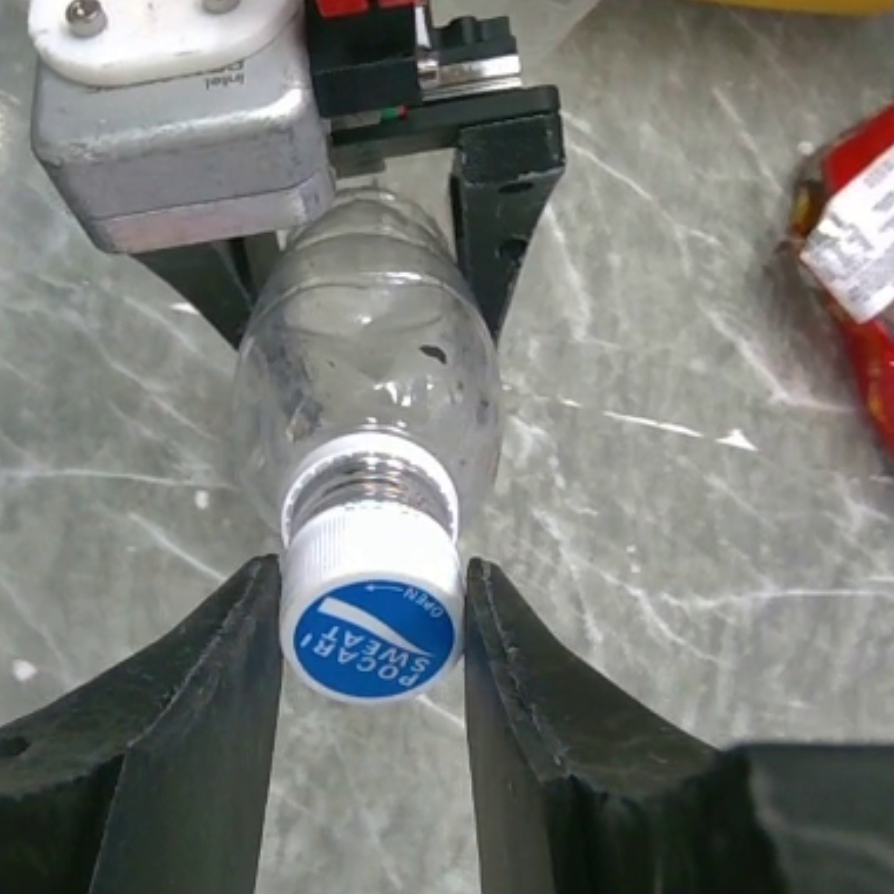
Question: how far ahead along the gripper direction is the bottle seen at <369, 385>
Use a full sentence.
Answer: Counting only the direction the gripper points, the bottle seen at <369, 385> is ahead of the jaw tips by 0.040 meters.

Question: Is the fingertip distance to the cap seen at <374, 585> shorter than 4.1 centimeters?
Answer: yep

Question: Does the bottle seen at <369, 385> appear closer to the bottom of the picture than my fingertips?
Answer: Nope.

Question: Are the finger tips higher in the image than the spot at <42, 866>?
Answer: Yep.

